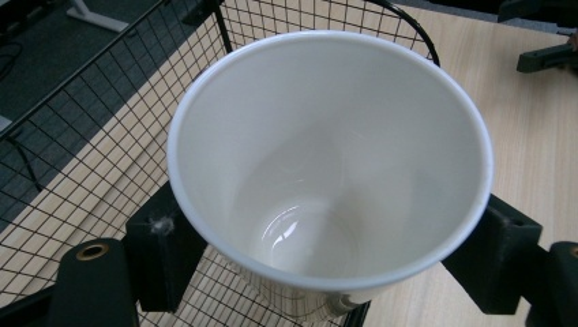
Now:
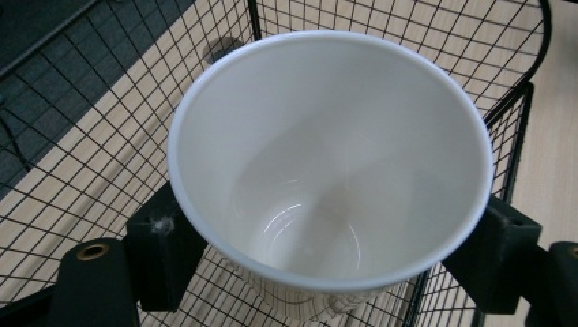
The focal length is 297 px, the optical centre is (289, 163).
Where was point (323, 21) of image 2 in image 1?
hidden
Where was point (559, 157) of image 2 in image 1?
[495, 157]
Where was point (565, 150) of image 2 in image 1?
[499, 151]
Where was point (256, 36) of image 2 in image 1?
hidden
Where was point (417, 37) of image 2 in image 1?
hidden
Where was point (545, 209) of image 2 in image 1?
hidden
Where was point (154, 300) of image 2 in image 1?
on the gripper
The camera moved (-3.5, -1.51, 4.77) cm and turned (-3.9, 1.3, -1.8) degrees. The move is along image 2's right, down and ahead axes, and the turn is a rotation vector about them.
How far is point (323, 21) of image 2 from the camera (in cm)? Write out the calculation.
Same point in image 1: hidden, so can't triangulate
Estimated depth ≈ 36.7 cm
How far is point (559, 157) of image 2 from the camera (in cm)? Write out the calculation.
Same point in image 1: (495, 157)
Lens distortion: small
Without the rotation = (495, 157) rotated by (3.9, -1.3, 1.8) degrees = (486, 143)
Shift in x = 486 - 559 = -73 px
Pixels from centre = 486 - 289 = 197 px
Depth = (focal length × move right - pixels from centre × move ahead) / shift = (297 × (-3.5) - 197 × 4.77) / (-73) = (-1039.5 - 939.69) / (-73) = -1979.19 / (-73) = 27.1 cm
